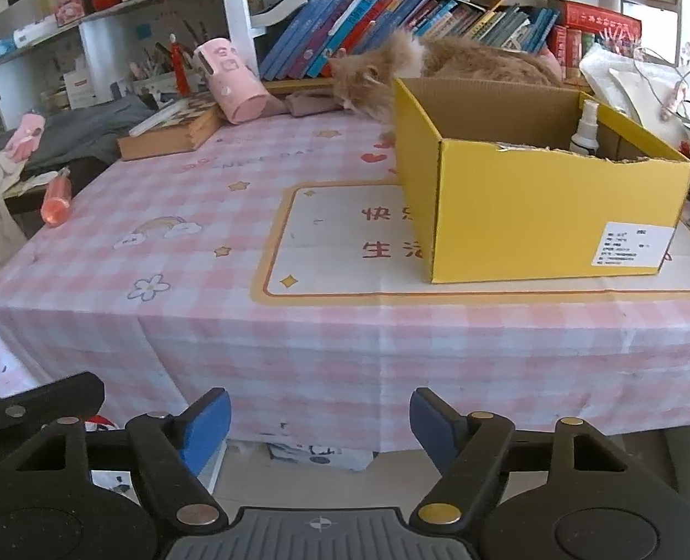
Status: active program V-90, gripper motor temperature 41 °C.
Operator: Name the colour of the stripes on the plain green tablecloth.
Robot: The tablecloth is pink and white checked.
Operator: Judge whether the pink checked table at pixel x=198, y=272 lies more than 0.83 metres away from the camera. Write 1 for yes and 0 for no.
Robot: 0
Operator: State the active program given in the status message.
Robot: The active program is V-90.
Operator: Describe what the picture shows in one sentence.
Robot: A robot gripper faces a table with a pink checked cloth, on which sit an open yellow cardboard box and a furry orange animal in front of a row of books.
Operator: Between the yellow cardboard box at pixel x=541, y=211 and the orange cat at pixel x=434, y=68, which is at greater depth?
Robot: the orange cat
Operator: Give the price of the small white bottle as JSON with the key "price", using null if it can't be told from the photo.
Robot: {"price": null}
